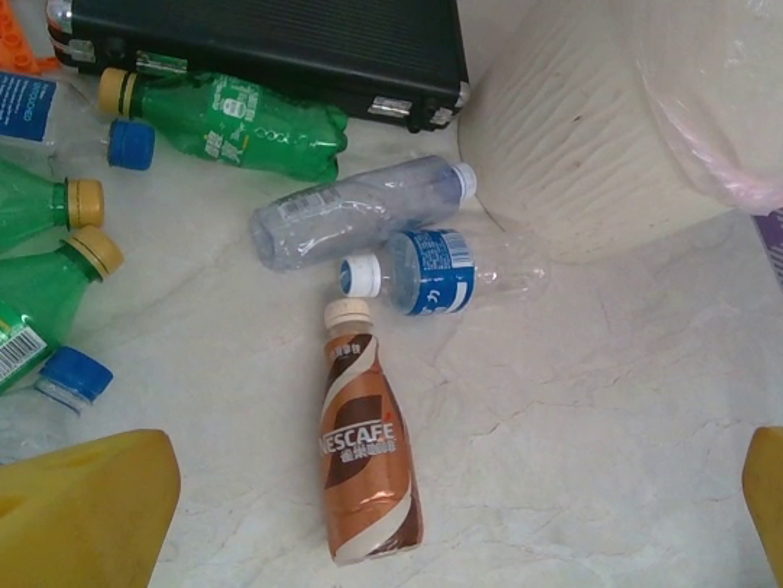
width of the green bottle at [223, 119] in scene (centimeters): 6
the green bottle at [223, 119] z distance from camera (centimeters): 37
